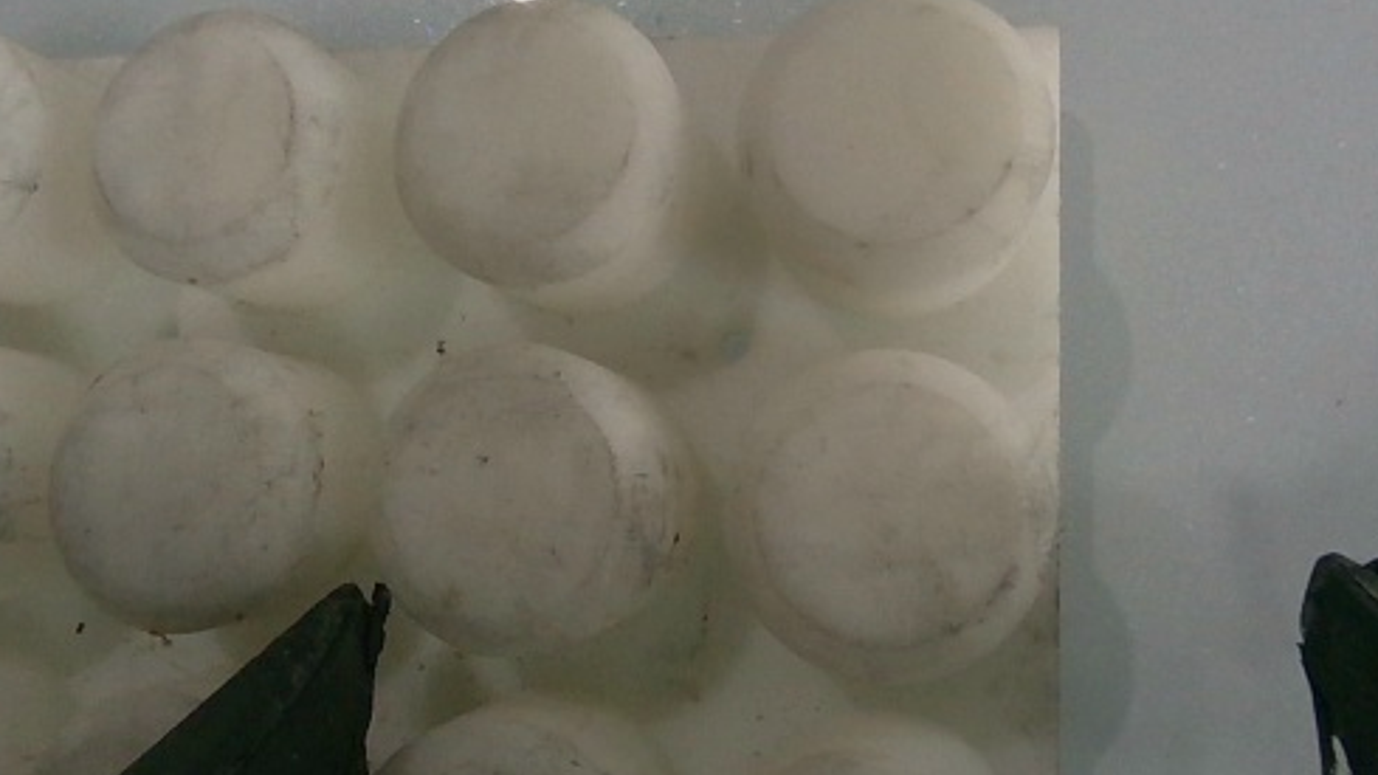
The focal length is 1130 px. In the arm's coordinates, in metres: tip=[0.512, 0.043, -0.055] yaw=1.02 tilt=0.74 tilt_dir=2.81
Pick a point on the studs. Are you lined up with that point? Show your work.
Studs: pixel (534, 488)
Where the gripper would land if lowered straight down: (785, 594)
Gap right in the picture: about -0.020 m
Gap up in the picture: about 0.008 m
Picture right, in the arm's axes = (cos(yaw), sin(yaw)) = (cos(1.02), sin(1.02)) = (0.523, 0.852)
Picture up, in the arm's axes = (-sin(yaw), cos(yaw)) = (-0.852, 0.523)
Move = gap right * picture right + gap up * picture up = -0.020 * (0.523, 0.852) + 0.008 * (-0.852, 0.523) = (-0.017, -0.013) m
Goal = tip + move = (0.512, 0.043) + (-0.017, -0.013) = (0.495, 0.030) m
Length of the move = sqrt((-0.017)^2 + (-0.013)^2) = 0.021 m
Lined up (within 0.02 m)? 0.021 >= 0.02, so no
